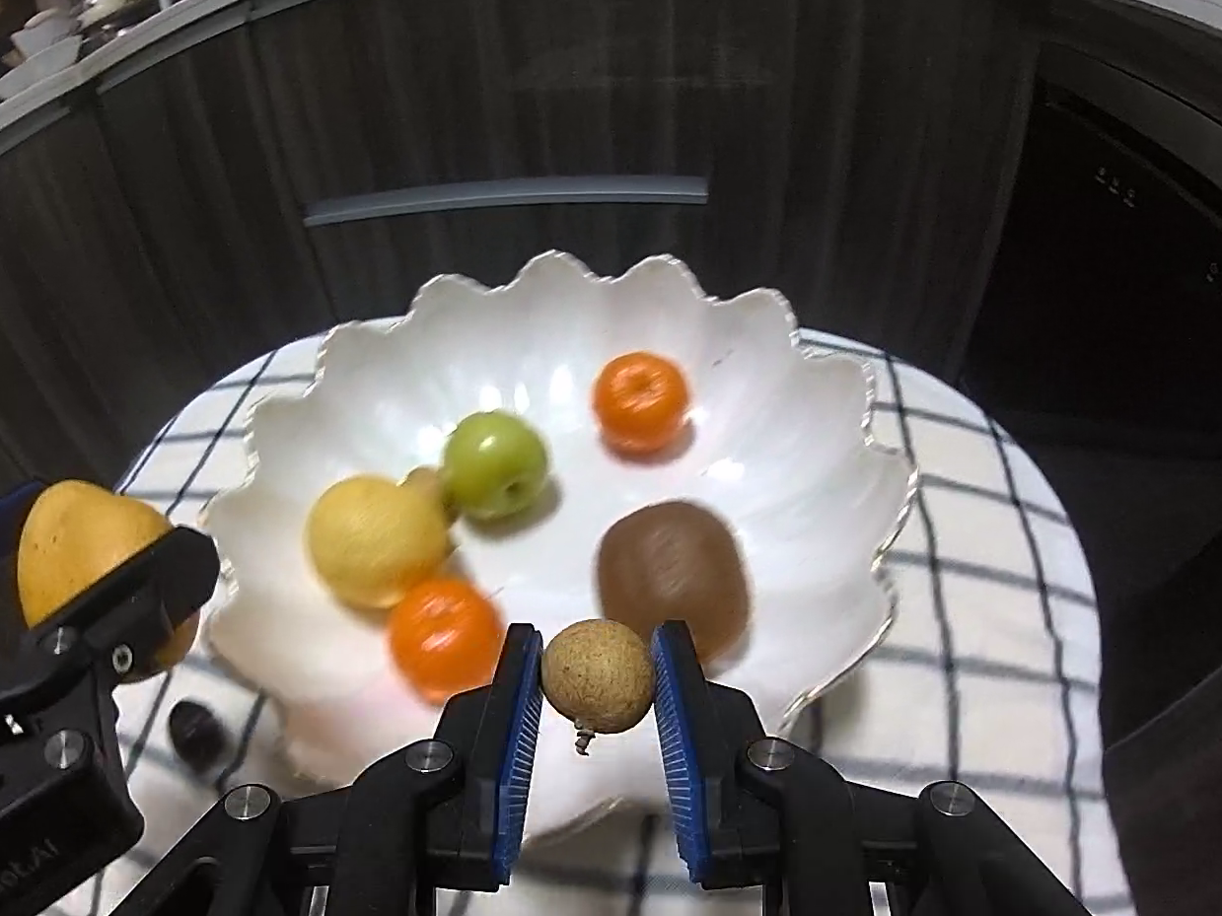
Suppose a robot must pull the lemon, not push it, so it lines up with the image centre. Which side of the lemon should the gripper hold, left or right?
right

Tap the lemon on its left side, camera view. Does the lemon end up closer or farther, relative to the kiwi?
closer

